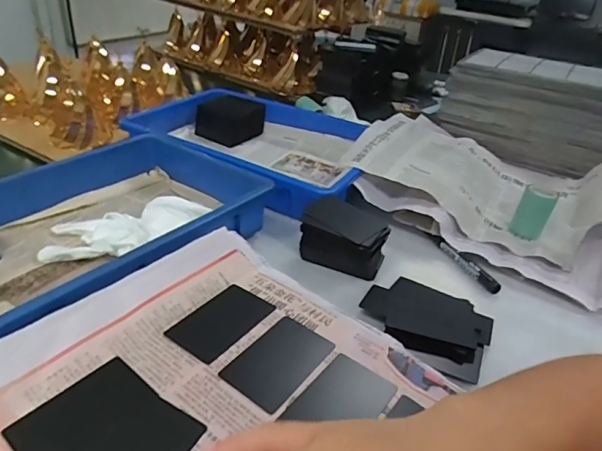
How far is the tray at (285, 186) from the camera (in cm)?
71.5
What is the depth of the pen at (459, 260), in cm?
54.8
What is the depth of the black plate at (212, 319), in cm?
39.7
